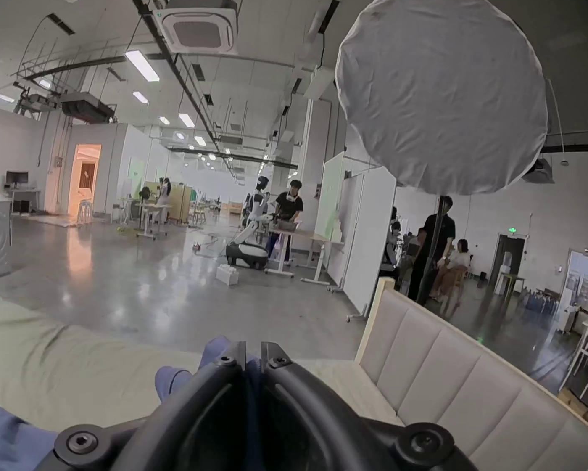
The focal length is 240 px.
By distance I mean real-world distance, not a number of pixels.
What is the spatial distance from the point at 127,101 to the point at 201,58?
2.726 meters

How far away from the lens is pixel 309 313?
2.584m

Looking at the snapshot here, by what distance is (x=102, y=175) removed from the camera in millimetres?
5192

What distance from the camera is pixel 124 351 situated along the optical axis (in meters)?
0.641

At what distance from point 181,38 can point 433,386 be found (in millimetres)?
4024

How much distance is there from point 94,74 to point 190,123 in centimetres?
342.7

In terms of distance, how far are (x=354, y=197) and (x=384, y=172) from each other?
3.057ft

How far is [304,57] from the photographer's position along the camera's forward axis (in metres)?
3.954

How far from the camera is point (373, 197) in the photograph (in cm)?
291.7

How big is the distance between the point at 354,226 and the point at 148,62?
449.7cm

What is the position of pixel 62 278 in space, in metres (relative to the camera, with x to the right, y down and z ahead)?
(-2.580, 0.472, 1.785)

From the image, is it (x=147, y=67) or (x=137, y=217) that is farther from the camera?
(x=137, y=217)

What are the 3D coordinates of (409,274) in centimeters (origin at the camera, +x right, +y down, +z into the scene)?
(223.2, 71.5, 426.5)

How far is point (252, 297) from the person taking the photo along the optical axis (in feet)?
8.918

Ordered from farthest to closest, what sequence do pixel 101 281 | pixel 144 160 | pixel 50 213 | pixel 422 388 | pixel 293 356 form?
pixel 144 160 > pixel 50 213 > pixel 101 281 > pixel 293 356 > pixel 422 388

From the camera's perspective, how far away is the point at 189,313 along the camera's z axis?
197.4 cm

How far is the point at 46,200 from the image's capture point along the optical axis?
4164 millimetres

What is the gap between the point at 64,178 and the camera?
4705mm

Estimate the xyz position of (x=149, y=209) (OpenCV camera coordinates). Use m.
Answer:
(-3.550, -0.690, 5.171)

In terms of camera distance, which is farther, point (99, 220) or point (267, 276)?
point (99, 220)

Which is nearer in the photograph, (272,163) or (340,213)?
(340,213)

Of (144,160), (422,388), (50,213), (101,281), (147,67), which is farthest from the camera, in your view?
(144,160)

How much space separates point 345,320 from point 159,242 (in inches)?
153.43
